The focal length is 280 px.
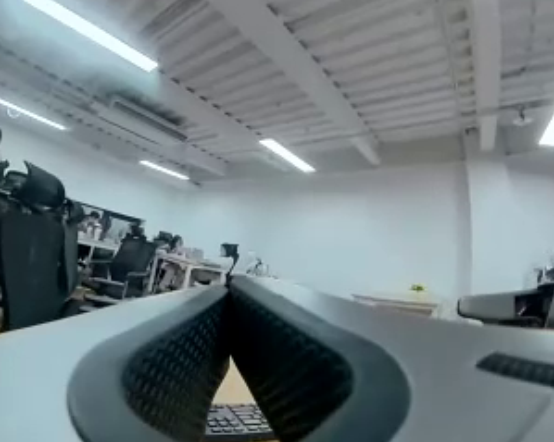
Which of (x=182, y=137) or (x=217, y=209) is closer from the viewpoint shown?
(x=182, y=137)

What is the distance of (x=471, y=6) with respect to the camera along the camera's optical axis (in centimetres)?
135.4

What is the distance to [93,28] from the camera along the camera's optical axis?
1.320 meters

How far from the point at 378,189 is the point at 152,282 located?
12.412ft

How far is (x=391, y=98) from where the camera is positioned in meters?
2.841

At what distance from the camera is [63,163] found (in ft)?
11.013

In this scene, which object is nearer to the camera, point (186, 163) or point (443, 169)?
point (443, 169)

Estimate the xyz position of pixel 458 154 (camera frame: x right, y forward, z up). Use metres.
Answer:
(2.424, 3.411, 0.764)

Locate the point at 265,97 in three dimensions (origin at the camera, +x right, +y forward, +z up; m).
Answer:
(-0.099, 2.987, 1.412)

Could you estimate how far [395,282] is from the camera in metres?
3.588

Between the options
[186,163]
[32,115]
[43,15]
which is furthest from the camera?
[186,163]

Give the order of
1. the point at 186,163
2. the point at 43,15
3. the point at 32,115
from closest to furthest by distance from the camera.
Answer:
1. the point at 43,15
2. the point at 32,115
3. the point at 186,163

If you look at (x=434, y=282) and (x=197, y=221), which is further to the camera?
(x=197, y=221)

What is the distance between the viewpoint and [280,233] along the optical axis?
4353 millimetres

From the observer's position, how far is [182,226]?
4820 mm

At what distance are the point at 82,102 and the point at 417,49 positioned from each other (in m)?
4.021

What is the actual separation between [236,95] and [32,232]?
265.5 centimetres

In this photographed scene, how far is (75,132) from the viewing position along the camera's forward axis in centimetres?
332.7

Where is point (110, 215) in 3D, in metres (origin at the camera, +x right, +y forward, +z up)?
(-2.558, 3.899, -0.009)

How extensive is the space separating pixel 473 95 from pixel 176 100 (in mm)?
3391

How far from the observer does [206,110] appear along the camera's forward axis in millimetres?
3174

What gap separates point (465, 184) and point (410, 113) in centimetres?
118.5

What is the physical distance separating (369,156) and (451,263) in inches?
66.94
